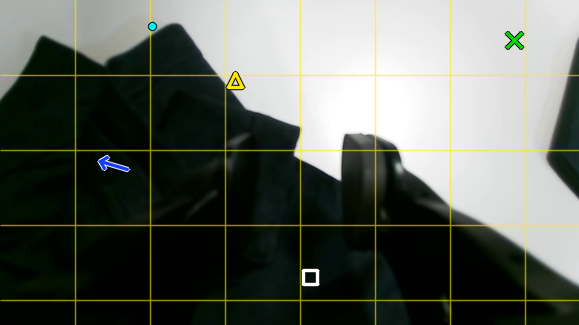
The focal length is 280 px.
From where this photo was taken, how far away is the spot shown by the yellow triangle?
16.0 cm
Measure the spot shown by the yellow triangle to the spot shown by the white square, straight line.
11.5 cm
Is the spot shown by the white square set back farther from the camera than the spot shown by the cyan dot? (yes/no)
no
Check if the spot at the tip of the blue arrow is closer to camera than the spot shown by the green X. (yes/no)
yes
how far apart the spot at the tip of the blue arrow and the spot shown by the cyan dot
8.5 cm
